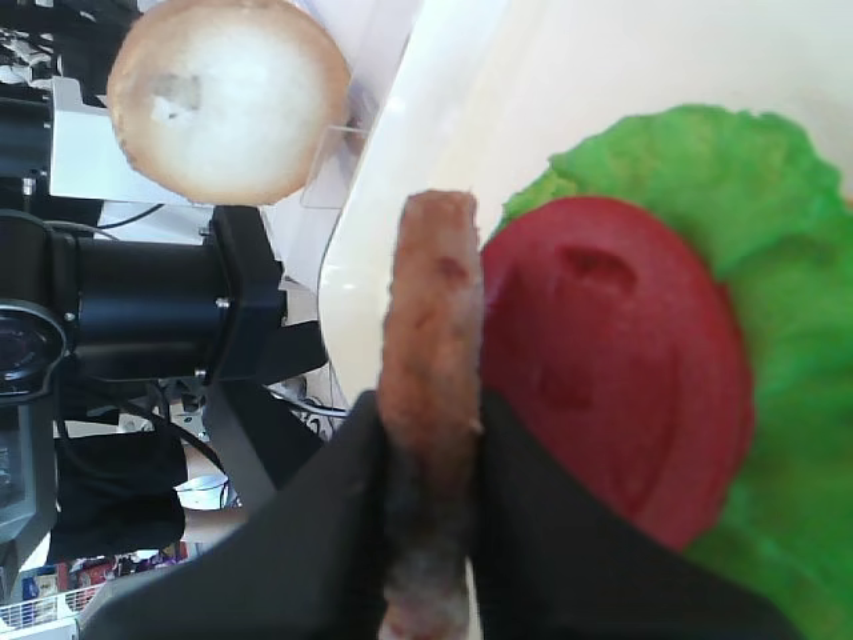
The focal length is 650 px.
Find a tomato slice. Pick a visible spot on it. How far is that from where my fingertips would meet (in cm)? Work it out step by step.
Where the fingertips would meet: at (427, 433), depth: about 12.2 cm
Tomato slice: at (615, 352), depth: about 13.2 cm
Ahead = object depth - fingertip depth = 13.2 - 12.2 = 1.0 cm
Right of the fingertips: about 3.8 cm
Down from the fingertips: about -1.4 cm
Distance = sqrt(ahead^2 + right^2 + down^2) = sqrt(1.0^2 + 3.8^2 + (-1.4)^2) = 4.2 cm
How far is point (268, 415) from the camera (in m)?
0.459
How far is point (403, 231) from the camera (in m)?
0.113
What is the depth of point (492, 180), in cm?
21.4
